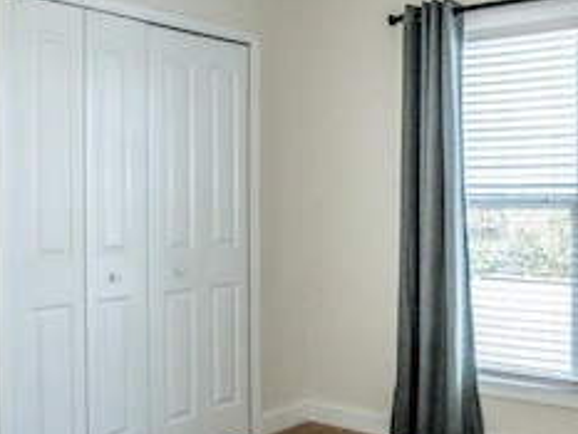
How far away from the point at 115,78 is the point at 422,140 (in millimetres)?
1396

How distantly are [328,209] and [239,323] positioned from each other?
76cm

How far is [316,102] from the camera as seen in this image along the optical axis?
4.28m

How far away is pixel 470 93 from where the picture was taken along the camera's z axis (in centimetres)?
362

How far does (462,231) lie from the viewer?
3.51m

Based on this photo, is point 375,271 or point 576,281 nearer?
point 576,281

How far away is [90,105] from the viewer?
347 centimetres

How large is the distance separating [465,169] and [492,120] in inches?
10.9

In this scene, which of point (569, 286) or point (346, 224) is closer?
point (569, 286)

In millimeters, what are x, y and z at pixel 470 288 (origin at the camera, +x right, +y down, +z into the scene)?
(877, 348, 3560)

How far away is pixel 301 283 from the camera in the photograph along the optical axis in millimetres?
4364

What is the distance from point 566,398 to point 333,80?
6.84ft

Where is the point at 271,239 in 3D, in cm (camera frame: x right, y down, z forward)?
(-7, 12, 426)

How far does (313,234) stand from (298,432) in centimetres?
108

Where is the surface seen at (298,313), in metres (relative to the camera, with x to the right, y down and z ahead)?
(0.08, 0.54, 4.37)

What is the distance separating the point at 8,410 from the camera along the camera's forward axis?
128 inches

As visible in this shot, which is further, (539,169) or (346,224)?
(346,224)

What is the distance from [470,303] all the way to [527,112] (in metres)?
0.95

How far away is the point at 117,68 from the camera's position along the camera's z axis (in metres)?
3.56

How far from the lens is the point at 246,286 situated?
413 centimetres

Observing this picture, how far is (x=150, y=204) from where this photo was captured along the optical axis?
12.1ft
